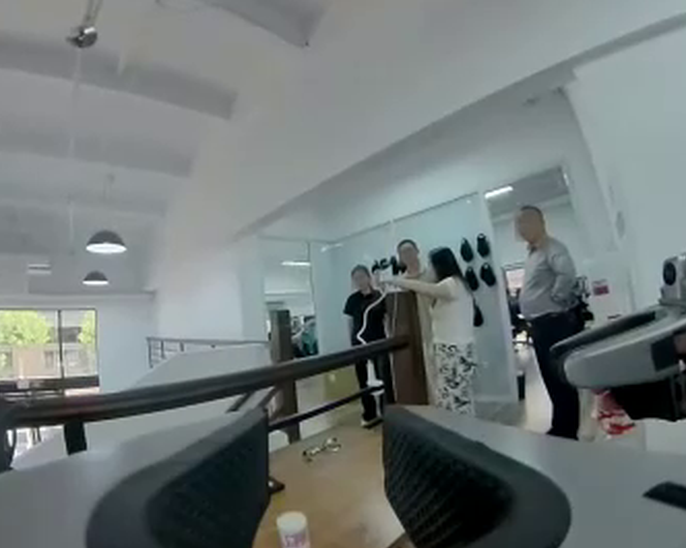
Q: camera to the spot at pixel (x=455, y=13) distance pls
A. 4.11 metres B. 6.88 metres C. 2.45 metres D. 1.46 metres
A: D
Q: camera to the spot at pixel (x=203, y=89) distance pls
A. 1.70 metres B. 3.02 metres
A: B
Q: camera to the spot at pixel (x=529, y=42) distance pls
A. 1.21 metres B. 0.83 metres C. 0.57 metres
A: A
